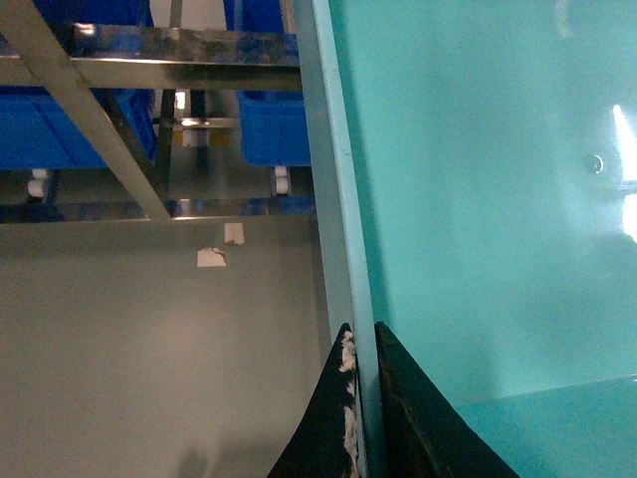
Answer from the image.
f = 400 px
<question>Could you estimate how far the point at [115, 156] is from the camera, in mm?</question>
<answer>522</answer>
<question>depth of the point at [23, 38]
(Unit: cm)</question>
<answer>30.8</answer>
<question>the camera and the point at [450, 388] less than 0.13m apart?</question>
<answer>No</answer>
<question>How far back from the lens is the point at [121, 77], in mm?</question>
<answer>355</answer>
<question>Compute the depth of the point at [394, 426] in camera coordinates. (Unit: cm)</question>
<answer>7.6</answer>
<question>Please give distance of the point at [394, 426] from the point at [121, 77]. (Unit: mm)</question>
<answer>386</answer>
